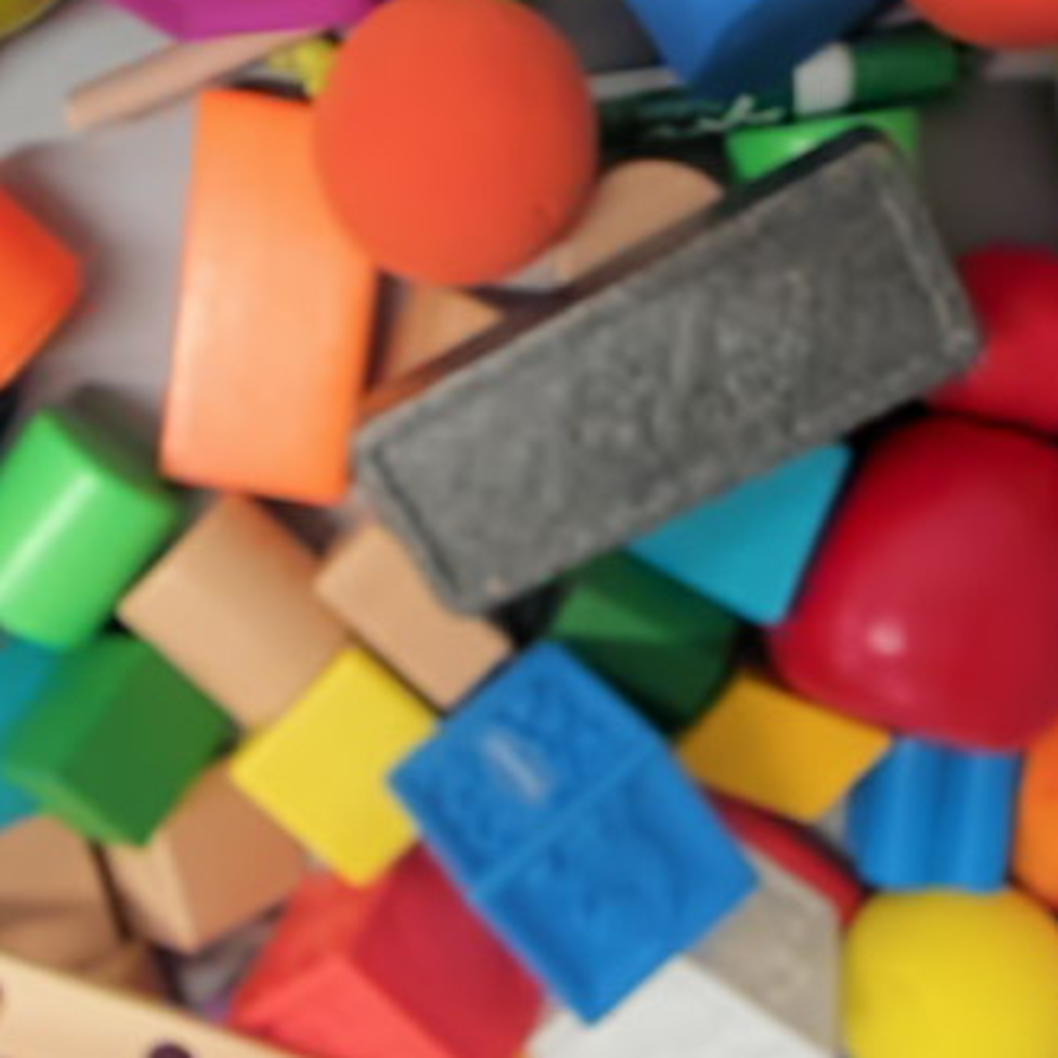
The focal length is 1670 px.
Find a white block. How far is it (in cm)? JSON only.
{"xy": [688, 1049], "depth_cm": 39.6}
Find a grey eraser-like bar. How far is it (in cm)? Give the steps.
Location: (675, 372)
Edges: (374, 519), (937, 237)
Size in the image = sqrt((937 - 374)^2 + (519 - 237)^2) = 630 px
Actual size ≈ 12.5 cm
Depth = focal length * actual size / size in the image = 1670 * 12.5 / 630 = 33.1 cm
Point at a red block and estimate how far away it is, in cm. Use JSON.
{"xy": [398, 985], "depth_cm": 38.0}
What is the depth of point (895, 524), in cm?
35.7
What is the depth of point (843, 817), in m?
0.442
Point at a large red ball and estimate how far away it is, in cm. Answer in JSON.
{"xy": [953, 582], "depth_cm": 35.3}
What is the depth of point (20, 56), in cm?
38.3
